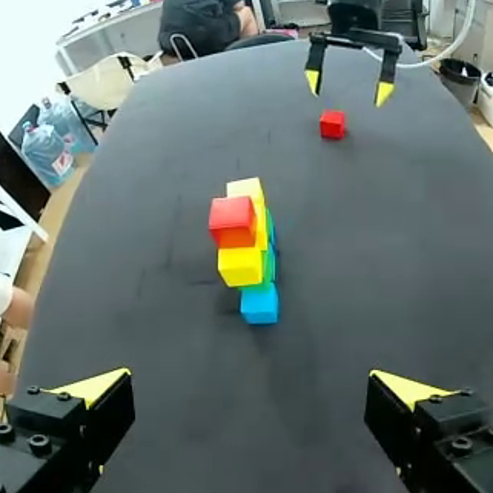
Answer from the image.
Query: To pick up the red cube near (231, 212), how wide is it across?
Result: 1.3 in
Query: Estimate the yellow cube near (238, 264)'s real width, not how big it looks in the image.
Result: 1.4 in
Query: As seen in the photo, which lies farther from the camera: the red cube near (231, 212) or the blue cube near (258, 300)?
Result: the blue cube
